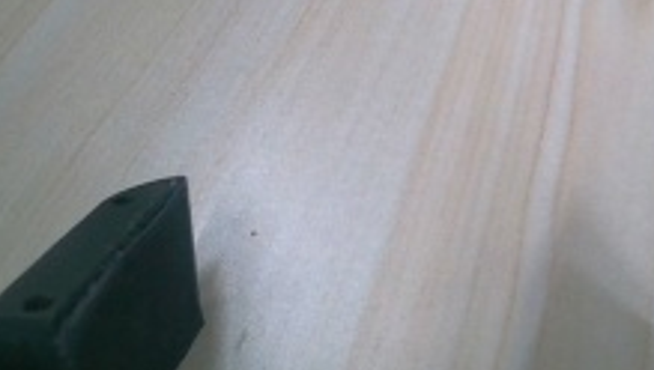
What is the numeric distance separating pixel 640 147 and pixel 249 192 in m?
0.075

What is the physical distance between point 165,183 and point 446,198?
2.04 inches

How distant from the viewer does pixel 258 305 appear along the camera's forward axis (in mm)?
106

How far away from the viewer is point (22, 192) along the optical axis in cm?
11.6

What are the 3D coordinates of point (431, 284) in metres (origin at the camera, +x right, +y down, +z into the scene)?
(0.018, 0.017, 0.108)

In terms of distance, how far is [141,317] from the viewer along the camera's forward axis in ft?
0.248

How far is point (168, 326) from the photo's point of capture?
0.272 ft

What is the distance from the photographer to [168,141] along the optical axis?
0.400 feet

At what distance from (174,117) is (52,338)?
0.069 m

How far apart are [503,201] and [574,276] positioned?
1.8 centimetres

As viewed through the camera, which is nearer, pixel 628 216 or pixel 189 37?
pixel 628 216

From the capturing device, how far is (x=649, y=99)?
12.7 centimetres

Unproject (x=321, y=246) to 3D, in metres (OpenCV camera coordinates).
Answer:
(-0.001, 0.010, 0.111)

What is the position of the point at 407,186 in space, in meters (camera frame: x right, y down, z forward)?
(0.015, 0.000, 0.117)

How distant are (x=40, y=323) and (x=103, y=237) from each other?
0.016m

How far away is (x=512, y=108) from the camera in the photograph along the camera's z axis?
126 mm

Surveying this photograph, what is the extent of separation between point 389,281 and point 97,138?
6.0 cm

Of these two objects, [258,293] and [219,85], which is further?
[219,85]

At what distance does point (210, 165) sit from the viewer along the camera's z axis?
0.119m

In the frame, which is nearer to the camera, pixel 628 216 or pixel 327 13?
pixel 628 216

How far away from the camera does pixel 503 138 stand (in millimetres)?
122
